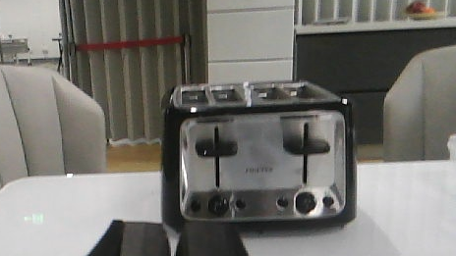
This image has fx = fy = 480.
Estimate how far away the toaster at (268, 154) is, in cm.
62.0
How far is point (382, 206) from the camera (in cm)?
72.1
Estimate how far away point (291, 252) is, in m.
0.598
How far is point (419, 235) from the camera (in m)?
0.623
